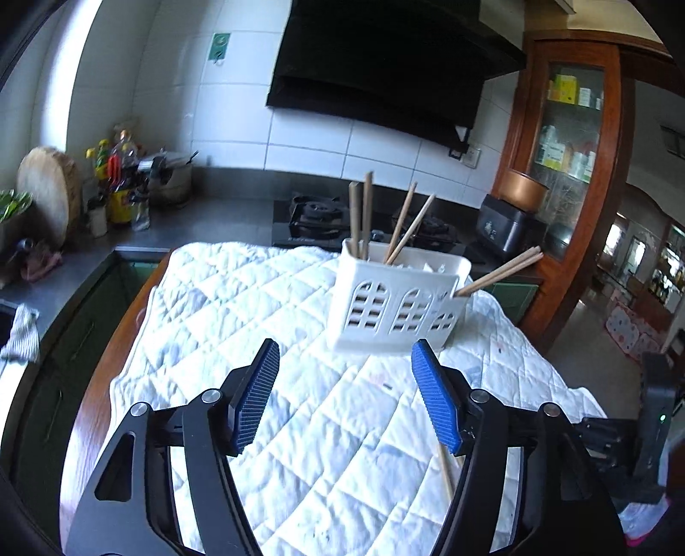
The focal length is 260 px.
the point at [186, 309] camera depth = 0.357 meters
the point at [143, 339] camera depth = 0.284 meters
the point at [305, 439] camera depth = 0.234 meters
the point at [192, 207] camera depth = 0.799 meters
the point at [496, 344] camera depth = 0.435 meters
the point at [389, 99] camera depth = 0.874 meters
